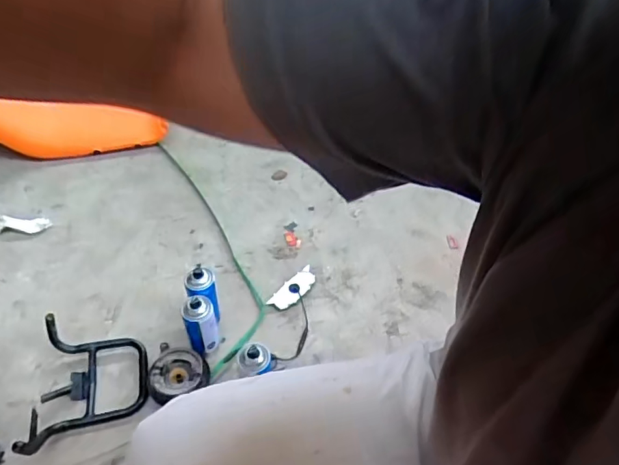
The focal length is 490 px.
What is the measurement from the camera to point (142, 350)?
1.054 meters

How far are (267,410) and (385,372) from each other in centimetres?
13.1

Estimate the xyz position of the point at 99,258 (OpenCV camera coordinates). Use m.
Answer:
(-0.499, 0.063, 1.169)

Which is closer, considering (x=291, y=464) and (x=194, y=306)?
(x=291, y=464)

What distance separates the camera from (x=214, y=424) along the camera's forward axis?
18.79 inches

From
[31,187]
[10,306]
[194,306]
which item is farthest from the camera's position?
[31,187]

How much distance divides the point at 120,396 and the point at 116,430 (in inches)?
2.59

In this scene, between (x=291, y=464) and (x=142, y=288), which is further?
(x=142, y=288)

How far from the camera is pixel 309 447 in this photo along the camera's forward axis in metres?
0.474

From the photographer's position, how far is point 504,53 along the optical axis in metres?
0.201

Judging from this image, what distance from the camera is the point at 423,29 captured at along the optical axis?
0.663ft

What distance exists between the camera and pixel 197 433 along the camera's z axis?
474 mm

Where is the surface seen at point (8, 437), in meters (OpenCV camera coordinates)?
(-0.572, 0.389, 0.936)

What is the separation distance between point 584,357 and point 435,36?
0.487 ft

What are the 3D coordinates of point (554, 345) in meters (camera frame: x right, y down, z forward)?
(0.111, 0.051, 0.223)

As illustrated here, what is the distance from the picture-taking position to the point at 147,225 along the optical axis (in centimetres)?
120.4

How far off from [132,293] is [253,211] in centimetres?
35.5

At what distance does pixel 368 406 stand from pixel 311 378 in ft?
0.216

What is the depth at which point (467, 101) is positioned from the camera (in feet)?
0.684

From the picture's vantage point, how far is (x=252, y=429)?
1.555 ft

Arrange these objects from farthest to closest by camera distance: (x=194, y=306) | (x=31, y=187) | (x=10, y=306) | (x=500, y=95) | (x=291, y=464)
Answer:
(x=31, y=187), (x=10, y=306), (x=194, y=306), (x=291, y=464), (x=500, y=95)

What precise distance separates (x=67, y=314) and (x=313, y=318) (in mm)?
552

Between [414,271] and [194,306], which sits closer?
[194,306]
